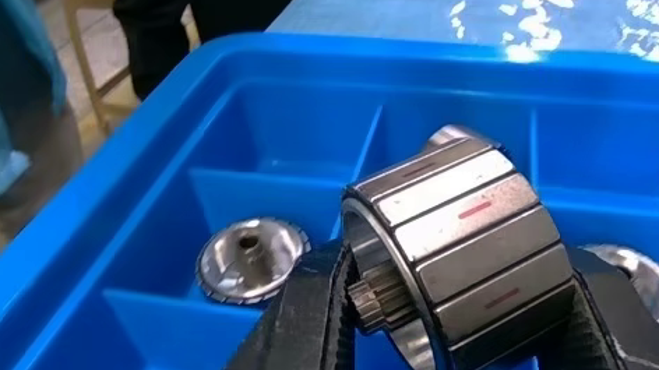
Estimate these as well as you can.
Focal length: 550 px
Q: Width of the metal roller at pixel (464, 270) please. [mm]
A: It measures about 31 mm.
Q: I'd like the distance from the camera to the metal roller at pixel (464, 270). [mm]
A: About 75 mm from the camera.
